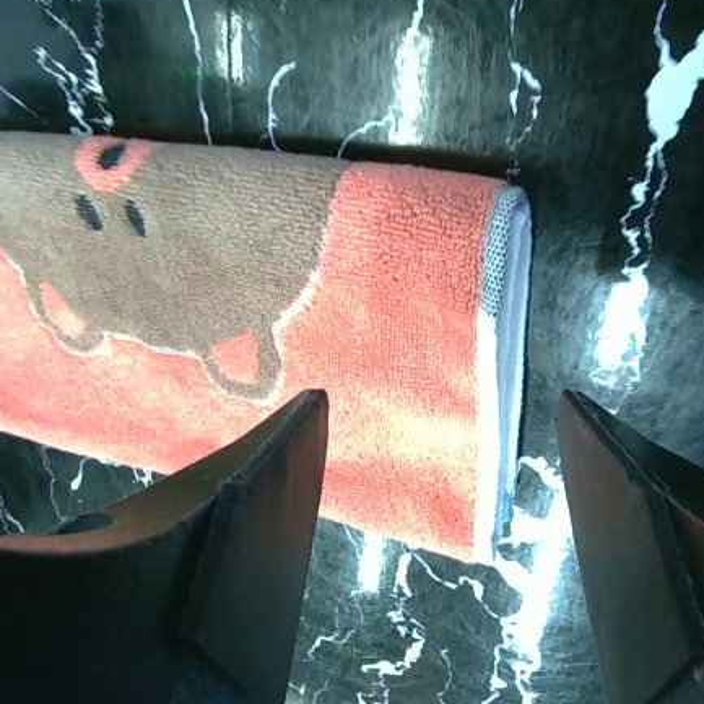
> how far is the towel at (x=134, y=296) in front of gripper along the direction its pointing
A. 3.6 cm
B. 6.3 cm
B. 6.3 cm
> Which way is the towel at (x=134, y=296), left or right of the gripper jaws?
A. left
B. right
A. left
